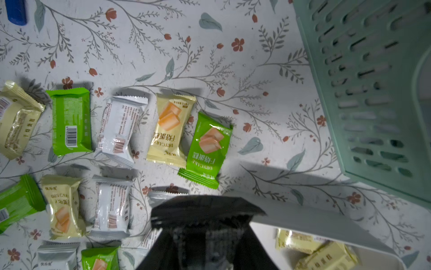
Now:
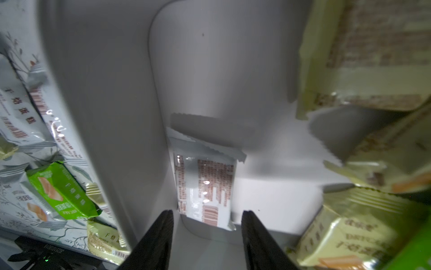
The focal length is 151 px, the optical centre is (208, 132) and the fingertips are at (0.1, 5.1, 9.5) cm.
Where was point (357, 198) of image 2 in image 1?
out of view
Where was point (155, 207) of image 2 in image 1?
out of view
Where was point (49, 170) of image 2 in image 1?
[112, 254]
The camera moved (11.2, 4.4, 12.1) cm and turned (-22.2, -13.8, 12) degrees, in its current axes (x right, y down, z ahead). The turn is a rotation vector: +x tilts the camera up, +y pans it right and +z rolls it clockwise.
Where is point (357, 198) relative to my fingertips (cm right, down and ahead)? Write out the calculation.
In image 1: out of view, so can't triangulate
Depth by eye ≈ 8.9 cm
Right of the camera ≈ 8.9 cm
Down from the camera ≈ 3.7 cm
From the fingertips = (right, down, depth) − fingertips = (8.9, 3.7, 8.9) − (0.1, 5.1, 9.5) = (8.8, -1.4, -0.6) cm
Between the fingers? no
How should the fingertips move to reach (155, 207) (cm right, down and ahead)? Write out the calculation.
In image 1: out of view, so can't triangulate
Depth by eye ≈ 10.2 cm
Right of the camera ≈ -3.6 cm
Down from the camera ≈ 4.7 cm
From the fingertips = (right, down, depth) − fingertips = (-3.6, 4.7, 10.2) − (0.1, 5.1, 9.5) = (-3.7, -0.4, 0.7) cm
Between the fingers? maybe
